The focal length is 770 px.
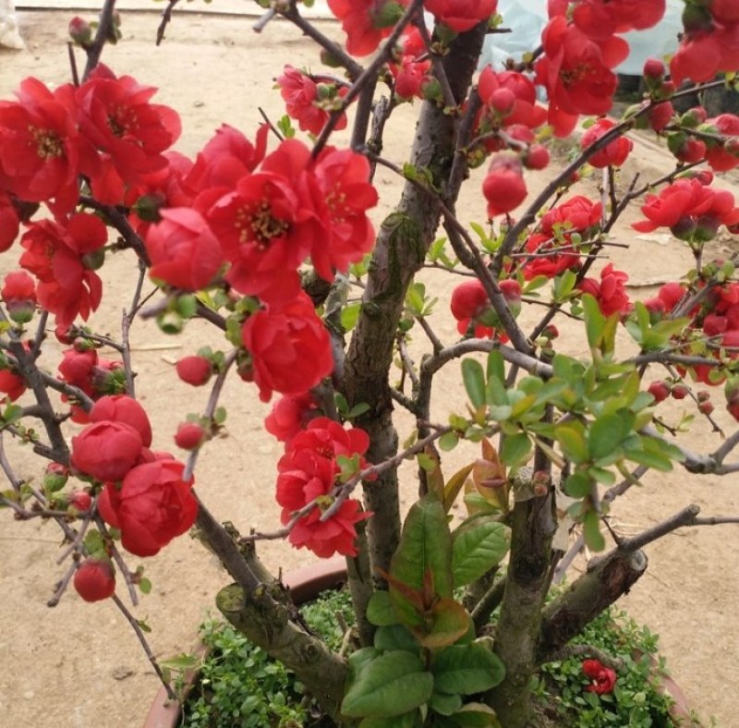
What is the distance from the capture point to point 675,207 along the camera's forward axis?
2.52 feet

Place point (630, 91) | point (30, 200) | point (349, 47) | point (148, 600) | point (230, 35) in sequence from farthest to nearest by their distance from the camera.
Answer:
point (230, 35) → point (630, 91) → point (148, 600) → point (349, 47) → point (30, 200)

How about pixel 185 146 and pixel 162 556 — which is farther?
pixel 185 146

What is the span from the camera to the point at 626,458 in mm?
513

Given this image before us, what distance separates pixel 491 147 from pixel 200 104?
3.94 meters

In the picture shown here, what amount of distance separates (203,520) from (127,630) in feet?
3.26

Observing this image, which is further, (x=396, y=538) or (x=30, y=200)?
(x=396, y=538)

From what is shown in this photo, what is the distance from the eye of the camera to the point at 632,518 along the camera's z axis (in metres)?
1.89

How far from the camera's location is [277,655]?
908 millimetres

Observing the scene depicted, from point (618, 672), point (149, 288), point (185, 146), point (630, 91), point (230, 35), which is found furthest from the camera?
point (230, 35)

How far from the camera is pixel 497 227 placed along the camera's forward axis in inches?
96.4

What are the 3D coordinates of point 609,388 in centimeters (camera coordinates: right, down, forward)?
(17, 2, 54)

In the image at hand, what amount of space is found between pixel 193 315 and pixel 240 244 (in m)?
0.05

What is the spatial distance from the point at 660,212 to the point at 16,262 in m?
2.38

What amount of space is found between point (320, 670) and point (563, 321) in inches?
74.6

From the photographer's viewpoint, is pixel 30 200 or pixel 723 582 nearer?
pixel 30 200

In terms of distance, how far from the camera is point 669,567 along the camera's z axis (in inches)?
69.2

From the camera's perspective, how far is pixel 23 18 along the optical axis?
548 centimetres

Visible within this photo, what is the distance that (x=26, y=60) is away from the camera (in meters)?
4.80

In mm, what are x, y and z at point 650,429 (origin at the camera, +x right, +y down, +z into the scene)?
(209, 48, 575)

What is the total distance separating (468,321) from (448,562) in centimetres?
31

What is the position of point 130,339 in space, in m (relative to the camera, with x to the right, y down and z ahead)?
(-0.75, -0.08, 2.44)

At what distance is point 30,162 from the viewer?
481 mm
